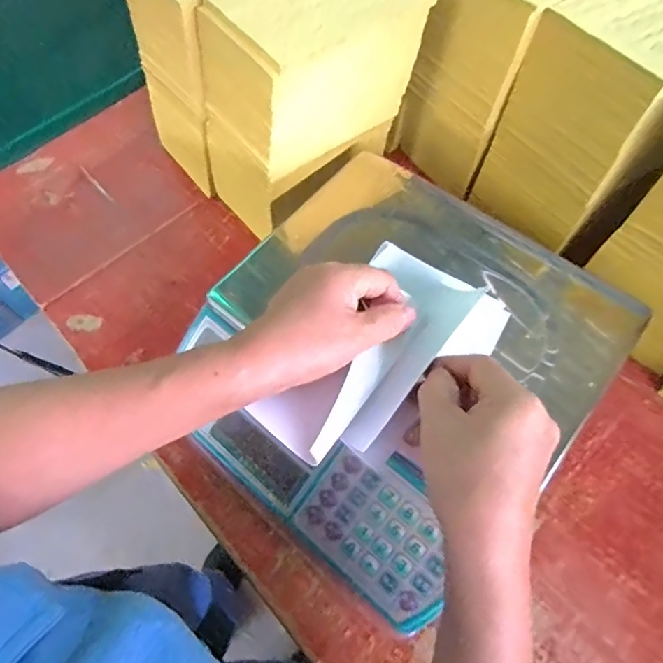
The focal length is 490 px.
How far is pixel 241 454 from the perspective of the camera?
421mm

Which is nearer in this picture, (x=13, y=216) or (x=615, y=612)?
(x=615, y=612)

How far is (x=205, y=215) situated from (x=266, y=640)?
1.007 meters

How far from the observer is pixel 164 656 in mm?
245

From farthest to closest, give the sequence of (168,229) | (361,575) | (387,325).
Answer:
(168,229)
(361,575)
(387,325)

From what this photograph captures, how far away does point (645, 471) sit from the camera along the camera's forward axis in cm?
46.0

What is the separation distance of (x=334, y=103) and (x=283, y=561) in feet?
1.327

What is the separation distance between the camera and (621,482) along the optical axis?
0.456 meters

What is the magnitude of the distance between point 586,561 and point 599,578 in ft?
0.047

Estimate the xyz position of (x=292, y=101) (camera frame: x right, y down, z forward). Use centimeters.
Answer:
(-3.4, -19.4, 40.9)

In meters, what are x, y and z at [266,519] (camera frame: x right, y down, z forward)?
(-0.058, 0.164, 0.435)

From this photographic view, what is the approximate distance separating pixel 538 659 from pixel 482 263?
1.046 feet

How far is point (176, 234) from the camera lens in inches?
22.63

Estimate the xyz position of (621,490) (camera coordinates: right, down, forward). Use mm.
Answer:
(252, 139, 453)

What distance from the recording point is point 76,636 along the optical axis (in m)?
0.219

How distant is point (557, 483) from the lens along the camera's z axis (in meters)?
0.459

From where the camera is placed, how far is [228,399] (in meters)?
0.292

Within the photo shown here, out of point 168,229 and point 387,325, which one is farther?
point 168,229

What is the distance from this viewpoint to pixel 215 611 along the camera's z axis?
1.129m

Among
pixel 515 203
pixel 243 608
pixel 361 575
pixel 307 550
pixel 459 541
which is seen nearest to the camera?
pixel 459 541

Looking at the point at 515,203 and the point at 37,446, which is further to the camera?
the point at 515,203

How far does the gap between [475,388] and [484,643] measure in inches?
5.14

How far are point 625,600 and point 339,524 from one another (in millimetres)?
239
